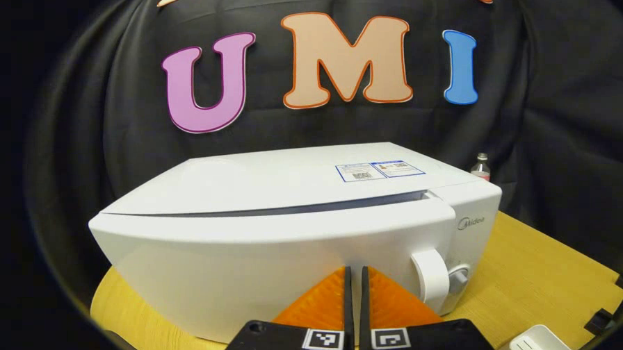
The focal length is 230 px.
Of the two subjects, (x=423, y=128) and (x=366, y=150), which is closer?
(x=366, y=150)

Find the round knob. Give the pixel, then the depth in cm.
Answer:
[459, 277], 15.5 cm

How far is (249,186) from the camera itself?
0.641ft

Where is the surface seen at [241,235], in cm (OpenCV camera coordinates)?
(-4.4, 4.1, 12.7)

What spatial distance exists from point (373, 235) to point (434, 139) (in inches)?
21.18

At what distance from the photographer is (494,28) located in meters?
0.416

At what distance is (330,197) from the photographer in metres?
0.159

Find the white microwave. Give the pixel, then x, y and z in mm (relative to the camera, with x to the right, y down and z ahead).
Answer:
(272, 180), at (-36, 6, 206)

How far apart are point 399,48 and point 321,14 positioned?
23.3 centimetres

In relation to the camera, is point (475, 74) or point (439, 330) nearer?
point (439, 330)

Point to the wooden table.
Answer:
(536, 267)

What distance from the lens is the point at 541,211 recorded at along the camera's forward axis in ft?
1.695

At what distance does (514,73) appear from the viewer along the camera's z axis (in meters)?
0.467

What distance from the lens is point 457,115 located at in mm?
525

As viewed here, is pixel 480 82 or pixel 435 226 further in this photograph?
pixel 480 82

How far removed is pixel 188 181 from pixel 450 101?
648 mm

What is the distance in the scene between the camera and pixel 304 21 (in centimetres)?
43.5

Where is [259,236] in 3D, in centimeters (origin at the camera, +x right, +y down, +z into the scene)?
(-3.2, 4.1, 12.7)

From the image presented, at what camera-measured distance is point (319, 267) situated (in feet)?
0.437

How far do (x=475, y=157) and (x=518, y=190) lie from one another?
358 millimetres
